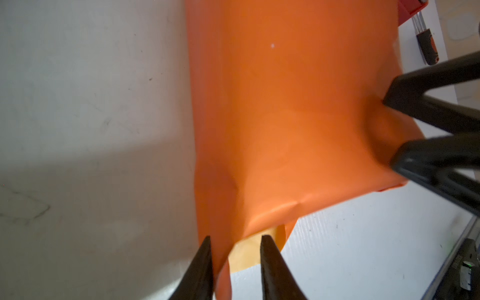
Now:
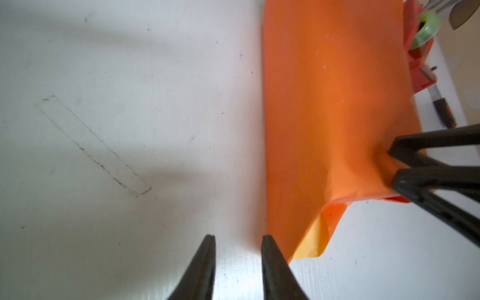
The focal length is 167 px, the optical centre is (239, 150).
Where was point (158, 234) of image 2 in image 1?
[75, 263]
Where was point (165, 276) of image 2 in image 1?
out of view
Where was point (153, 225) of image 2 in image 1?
[65, 254]
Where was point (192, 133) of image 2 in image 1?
[104, 115]
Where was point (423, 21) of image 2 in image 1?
out of view
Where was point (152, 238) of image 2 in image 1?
[66, 271]
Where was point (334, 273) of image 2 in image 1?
[313, 243]
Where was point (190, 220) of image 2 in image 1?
[123, 234]
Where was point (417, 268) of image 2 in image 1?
[394, 215]
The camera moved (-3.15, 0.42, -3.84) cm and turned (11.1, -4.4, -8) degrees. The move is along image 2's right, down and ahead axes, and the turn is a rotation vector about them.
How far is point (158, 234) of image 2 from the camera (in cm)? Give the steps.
In image 1: (75, 263)
Lens distortion: small, but non-square pixels can throw off triangulation
Depth by eye ≈ 12.6 cm
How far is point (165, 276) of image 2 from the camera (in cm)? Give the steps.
In image 1: out of view, so can't triangulate
Depth by eye ≈ 12.2 cm
